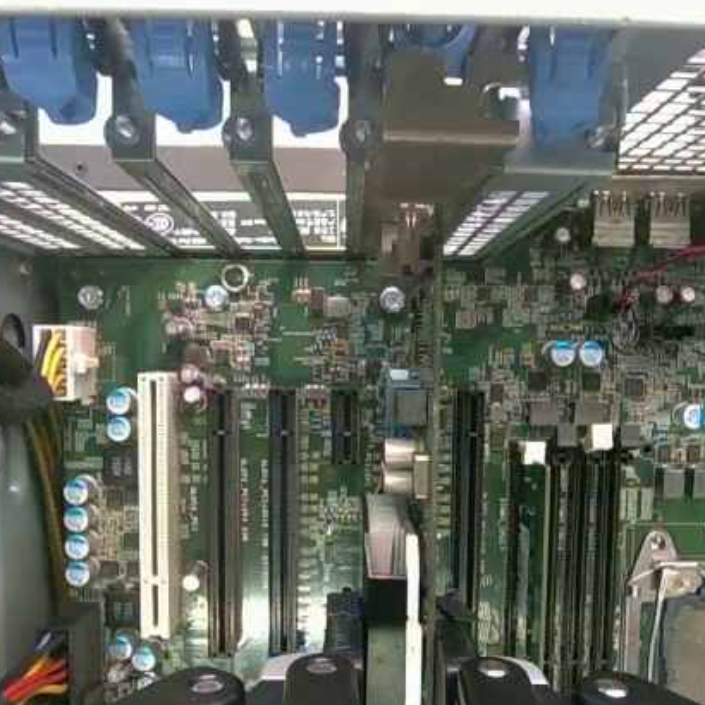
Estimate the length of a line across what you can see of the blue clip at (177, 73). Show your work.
True size ≈ 1.2 cm
Edge pixels: (138, 80), (217, 67)
Size in the image = √((217 − 138)² + (80 − 67)²) = 80 px
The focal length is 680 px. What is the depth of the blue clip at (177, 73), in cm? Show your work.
Distance from the camera = focal length × true size / size in the image = 680 × 1.2 / 80 = 10.2 cm
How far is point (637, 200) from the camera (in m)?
0.212
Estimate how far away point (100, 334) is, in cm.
22.5
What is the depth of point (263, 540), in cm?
22.9
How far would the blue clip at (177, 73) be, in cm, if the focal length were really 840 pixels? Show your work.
Distance from the camera = focal length × true size / size in the image = 840 × 1.2 / 80 = 12.6 cm
